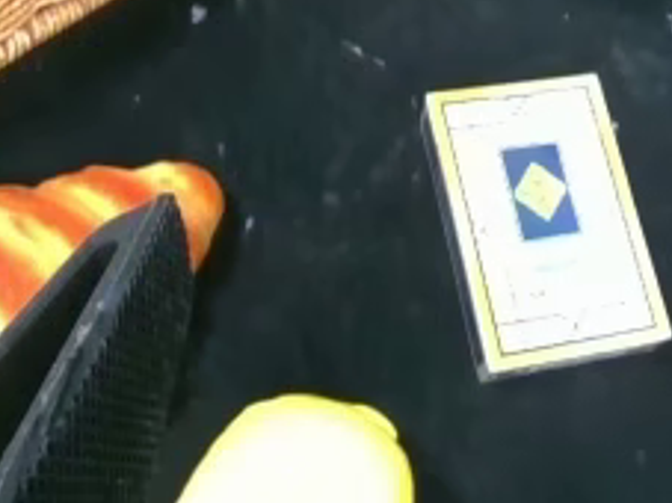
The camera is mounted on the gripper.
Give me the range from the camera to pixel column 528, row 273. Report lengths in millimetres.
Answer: 301 mm.
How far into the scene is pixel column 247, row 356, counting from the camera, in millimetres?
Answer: 305 mm.
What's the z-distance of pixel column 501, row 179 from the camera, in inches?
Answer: 12.2 in.
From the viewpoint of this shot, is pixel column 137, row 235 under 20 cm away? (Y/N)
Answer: Y.
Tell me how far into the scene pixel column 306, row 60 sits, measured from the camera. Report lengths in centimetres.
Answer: 34.2 cm.
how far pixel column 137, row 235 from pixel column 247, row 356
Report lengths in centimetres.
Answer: 19.9 cm.
